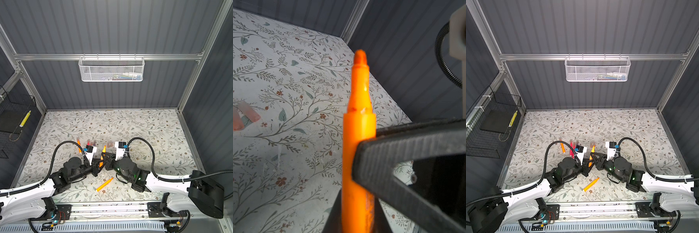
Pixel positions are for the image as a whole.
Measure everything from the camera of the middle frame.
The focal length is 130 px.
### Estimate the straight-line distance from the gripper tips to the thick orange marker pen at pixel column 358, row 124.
roughly 2.5 inches

